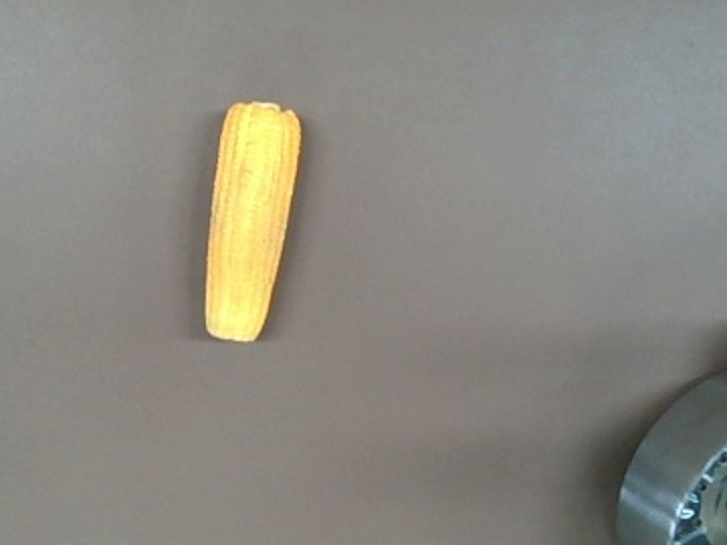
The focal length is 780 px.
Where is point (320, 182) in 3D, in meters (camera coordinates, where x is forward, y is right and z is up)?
(0.542, -0.031, 0.061)

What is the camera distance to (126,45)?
51.4cm

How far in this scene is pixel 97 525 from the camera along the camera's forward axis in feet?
1.807

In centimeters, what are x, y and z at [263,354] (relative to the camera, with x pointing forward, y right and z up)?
(55.1, -7.2, -5.8)

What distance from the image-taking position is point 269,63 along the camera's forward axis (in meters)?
0.528

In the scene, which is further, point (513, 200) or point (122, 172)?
point (513, 200)

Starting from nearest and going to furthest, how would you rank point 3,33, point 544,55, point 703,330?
1. point 3,33
2. point 544,55
3. point 703,330

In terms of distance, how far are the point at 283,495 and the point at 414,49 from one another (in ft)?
1.076

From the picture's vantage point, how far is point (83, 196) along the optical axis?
0.522 metres

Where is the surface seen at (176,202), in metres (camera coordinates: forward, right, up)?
(0.531, -0.128, 0.047)

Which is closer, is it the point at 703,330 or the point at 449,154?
the point at 449,154

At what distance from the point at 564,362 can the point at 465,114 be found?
192 mm

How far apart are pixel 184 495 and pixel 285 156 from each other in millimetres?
258

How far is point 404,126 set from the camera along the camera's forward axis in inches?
21.45

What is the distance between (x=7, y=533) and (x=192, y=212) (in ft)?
0.905

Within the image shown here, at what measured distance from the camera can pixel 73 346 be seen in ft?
1.748

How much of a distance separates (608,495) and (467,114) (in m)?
0.305

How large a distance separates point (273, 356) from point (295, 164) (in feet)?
0.453

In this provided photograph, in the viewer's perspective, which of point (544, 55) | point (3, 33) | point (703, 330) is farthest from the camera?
point (703, 330)

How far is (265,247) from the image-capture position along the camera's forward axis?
0.502m

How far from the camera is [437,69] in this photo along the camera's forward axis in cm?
54.3

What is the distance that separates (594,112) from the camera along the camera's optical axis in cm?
56.1

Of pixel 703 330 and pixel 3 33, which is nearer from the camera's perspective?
pixel 3 33
